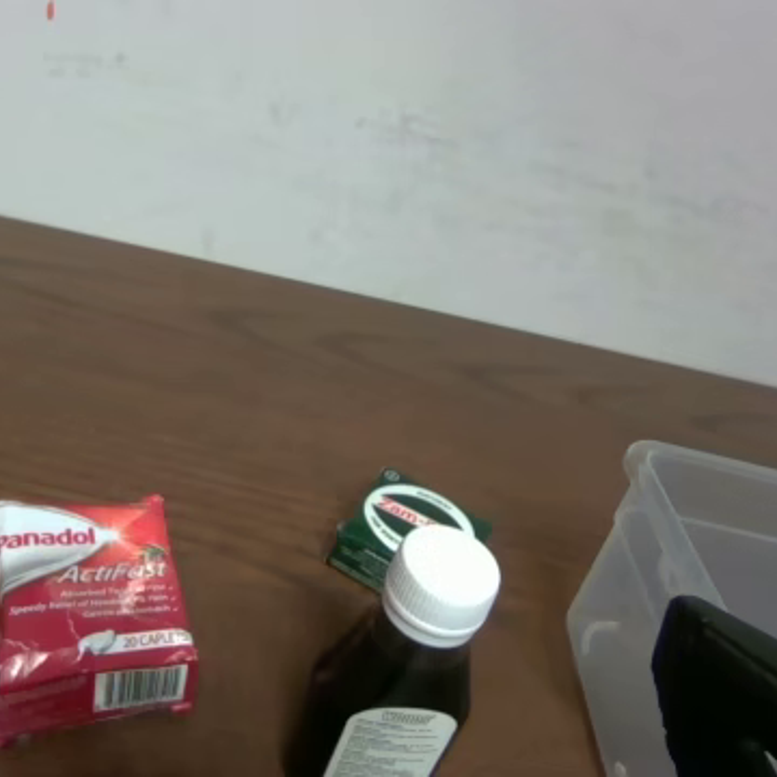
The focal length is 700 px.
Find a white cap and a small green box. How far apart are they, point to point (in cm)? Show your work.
White cap: pixel (443, 570), depth ≈ 19.5 cm
Small green box: pixel (400, 506), depth ≈ 34.8 cm
Gap across the image ≈ 1.1 cm
Depth gap = 34.8 - 19.5 = 15.3 cm
Straight-line distance = √(gap across the image² + depth gap²) = √(1.1² + 15.3²) = 15.3 cm
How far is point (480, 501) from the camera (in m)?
0.411
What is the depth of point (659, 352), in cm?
64.4
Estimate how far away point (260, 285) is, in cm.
58.7
